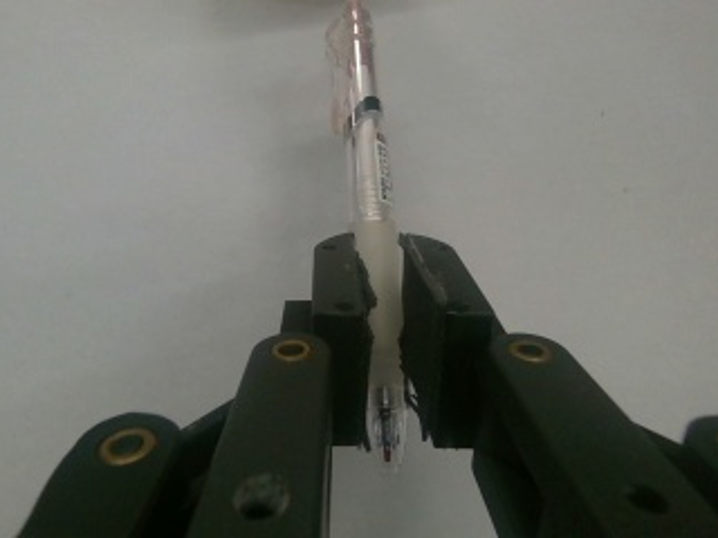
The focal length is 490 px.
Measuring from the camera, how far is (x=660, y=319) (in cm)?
16.3

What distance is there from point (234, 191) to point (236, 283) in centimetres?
3.7

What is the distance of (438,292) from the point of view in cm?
8.5

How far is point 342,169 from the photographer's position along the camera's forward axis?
17.6cm

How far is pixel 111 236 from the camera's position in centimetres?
14.6

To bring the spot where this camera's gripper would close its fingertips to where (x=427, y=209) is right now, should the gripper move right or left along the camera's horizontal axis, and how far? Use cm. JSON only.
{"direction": "right", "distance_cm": 2.0}

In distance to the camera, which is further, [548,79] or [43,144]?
[548,79]

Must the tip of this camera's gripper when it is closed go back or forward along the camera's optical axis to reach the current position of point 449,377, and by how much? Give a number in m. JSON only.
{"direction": "back", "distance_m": 0.031}

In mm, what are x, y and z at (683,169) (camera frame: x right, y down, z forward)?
(131, -40, 204)

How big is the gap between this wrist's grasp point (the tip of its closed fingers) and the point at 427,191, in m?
0.07

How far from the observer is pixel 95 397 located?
0.393 ft

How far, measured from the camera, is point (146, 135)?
17.2 cm

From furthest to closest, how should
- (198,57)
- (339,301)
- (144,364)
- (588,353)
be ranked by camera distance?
(198,57)
(588,353)
(144,364)
(339,301)

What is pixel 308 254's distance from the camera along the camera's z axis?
0.15 m

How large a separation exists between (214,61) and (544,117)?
0.14 meters

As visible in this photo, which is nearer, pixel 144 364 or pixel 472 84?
pixel 144 364

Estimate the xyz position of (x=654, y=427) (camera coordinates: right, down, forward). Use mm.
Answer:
(84, 45, 143)

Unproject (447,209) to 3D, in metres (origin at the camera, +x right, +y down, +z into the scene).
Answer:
(0.031, -0.021, 0.174)

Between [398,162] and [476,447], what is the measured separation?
0.397ft

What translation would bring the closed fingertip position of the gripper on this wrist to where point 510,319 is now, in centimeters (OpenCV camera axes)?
(4.3, 0.9, 4.1)

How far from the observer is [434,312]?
3.27 inches

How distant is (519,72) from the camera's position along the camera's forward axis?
0.736ft

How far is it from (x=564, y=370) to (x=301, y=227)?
0.339ft

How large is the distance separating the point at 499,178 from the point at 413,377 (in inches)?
4.59

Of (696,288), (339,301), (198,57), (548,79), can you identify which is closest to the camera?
(339,301)

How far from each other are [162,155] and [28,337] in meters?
0.07

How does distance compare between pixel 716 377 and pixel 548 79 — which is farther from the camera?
pixel 548 79
